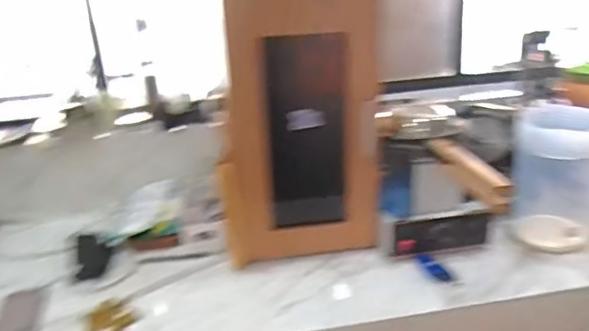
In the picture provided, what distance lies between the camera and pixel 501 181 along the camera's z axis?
33.18 inches

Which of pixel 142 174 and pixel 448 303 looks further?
pixel 142 174

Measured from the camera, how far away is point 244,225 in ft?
3.576

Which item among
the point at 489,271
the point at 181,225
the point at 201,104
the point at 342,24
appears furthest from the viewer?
the point at 201,104

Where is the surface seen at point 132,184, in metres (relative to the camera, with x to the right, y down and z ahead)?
(-0.376, 0.045, 1.327)

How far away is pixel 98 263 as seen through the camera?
3.794 feet

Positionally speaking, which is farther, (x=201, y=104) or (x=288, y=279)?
(x=201, y=104)

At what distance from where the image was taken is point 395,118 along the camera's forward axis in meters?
1.160

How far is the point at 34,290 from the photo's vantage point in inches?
42.50

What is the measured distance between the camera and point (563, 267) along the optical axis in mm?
1046

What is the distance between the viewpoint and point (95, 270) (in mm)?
1153

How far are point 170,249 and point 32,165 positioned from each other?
39.5cm

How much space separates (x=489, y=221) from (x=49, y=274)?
88.6 centimetres

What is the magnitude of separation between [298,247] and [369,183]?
18.9 cm

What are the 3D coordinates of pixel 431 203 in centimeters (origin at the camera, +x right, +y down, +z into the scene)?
(26.3, 7.4, 107.6)

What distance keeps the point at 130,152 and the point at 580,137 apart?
962mm

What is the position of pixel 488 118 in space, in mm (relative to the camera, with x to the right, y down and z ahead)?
(426, -104, 1224)

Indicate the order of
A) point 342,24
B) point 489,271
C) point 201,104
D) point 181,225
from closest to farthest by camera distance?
1. point 342,24
2. point 489,271
3. point 181,225
4. point 201,104

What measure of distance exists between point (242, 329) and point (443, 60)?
3.054 feet

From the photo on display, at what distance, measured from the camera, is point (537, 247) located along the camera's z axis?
1.085m

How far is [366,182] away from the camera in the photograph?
1.078m

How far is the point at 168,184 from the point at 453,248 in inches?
25.98

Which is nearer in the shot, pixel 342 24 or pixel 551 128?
pixel 342 24
